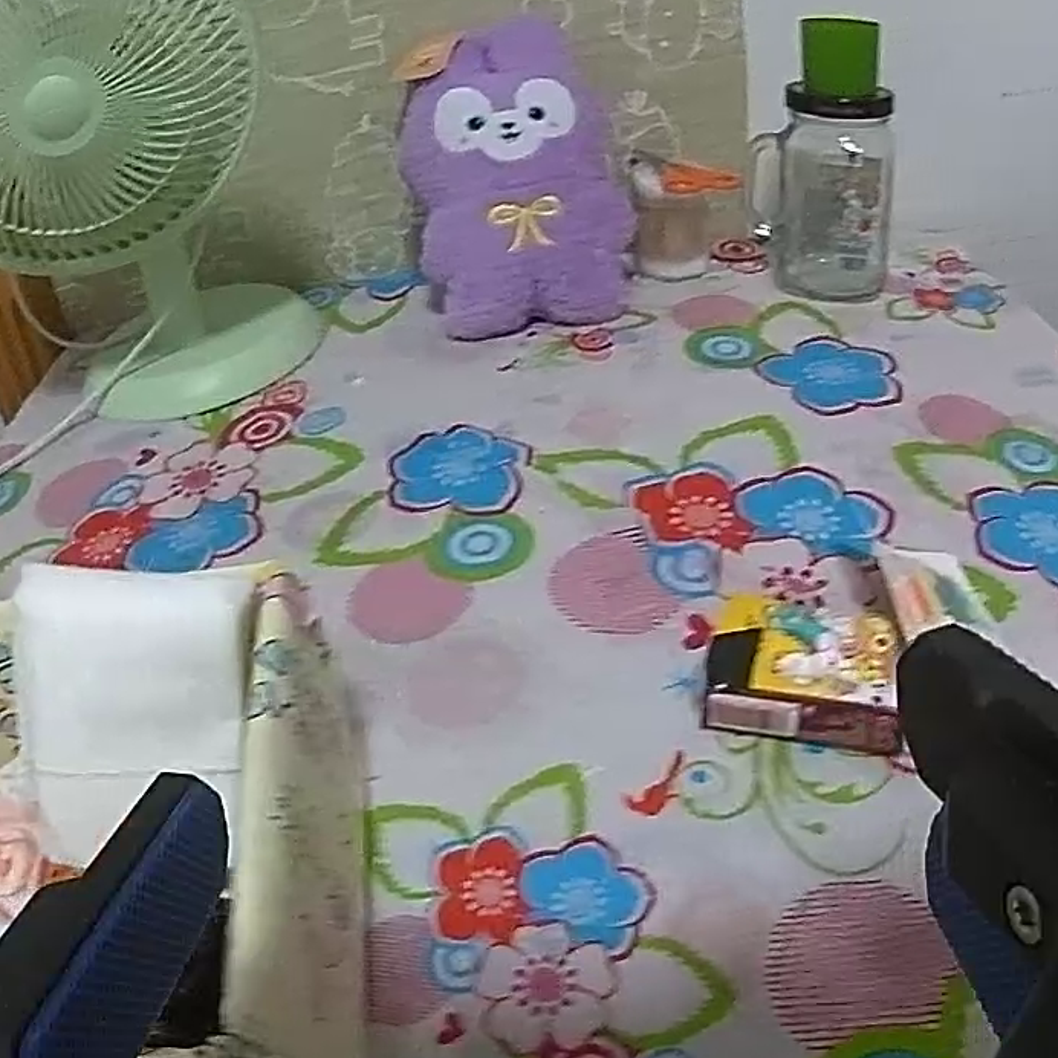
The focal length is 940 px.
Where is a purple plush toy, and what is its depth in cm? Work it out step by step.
Location: (503, 150)
Endpoints: (418, 198), (608, 159)
Size in the image = √((608 - 418)² + (198 - 159)²) = 194 px
Actual size ≈ 12.6 cm
Distance from the camera = focal length · actual size / size in the image = 940 · 12.6 / 194 = 61.1 cm
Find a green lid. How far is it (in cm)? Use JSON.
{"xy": [835, 46], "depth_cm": 51.2}
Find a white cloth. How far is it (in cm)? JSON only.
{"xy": [130, 668], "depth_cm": 23.1}
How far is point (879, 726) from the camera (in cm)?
29.6
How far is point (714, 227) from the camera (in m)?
0.669
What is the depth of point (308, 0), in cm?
57.3
